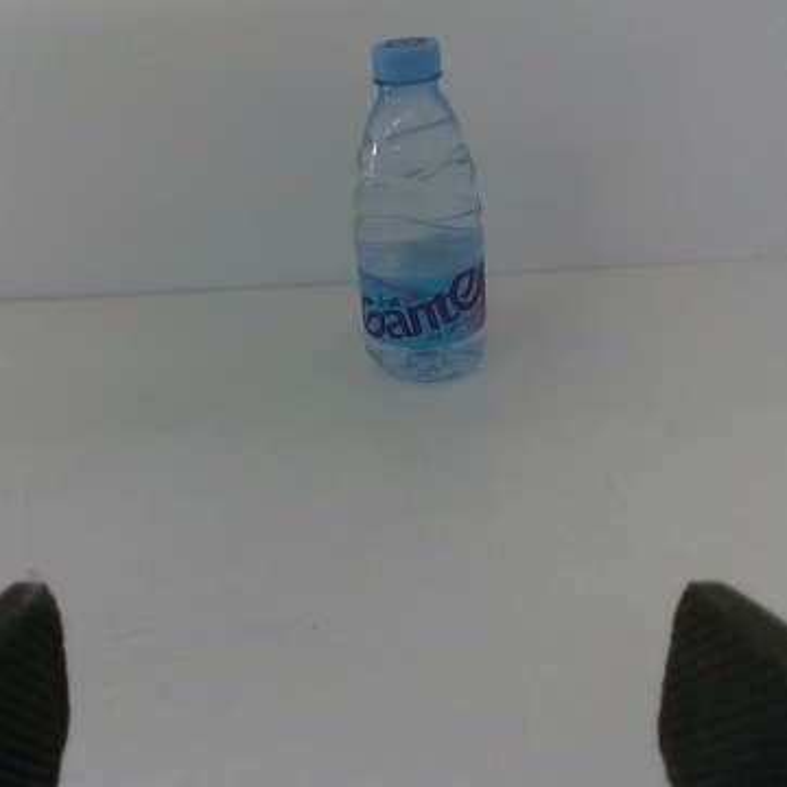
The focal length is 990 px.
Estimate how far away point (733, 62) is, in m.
0.557
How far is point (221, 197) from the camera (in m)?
0.633
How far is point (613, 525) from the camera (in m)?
0.401
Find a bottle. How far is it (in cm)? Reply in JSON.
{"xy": [416, 184], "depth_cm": 46.6}
